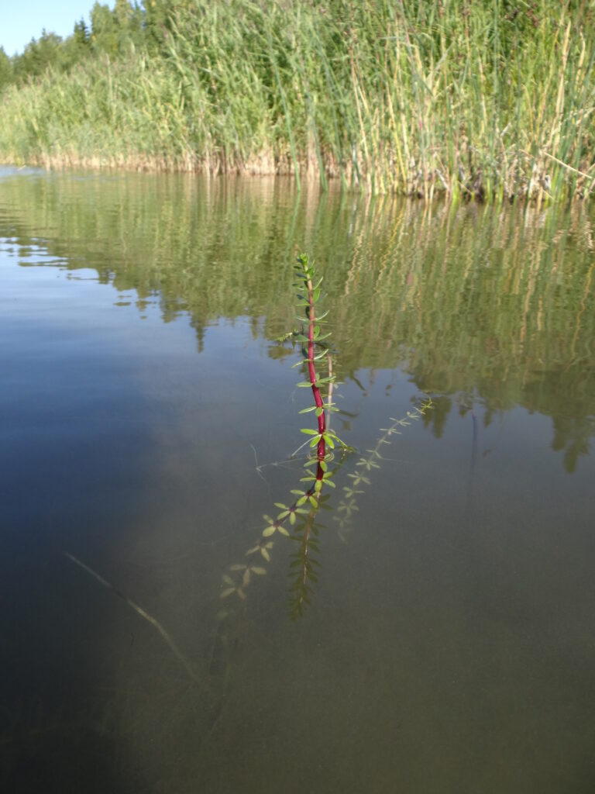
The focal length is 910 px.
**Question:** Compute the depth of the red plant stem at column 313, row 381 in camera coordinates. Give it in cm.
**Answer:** 74.3cm

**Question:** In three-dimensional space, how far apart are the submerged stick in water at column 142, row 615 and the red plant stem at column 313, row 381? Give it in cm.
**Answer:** 25.5cm

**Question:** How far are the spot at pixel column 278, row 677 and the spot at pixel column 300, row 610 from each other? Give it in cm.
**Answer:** 5.5cm

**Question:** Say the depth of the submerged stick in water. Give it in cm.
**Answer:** 56.9cm

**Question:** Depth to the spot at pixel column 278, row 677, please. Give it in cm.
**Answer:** 52.9cm

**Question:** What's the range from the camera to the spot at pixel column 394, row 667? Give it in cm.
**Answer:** 53.5cm

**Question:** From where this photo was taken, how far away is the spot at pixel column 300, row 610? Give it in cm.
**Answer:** 57.3cm

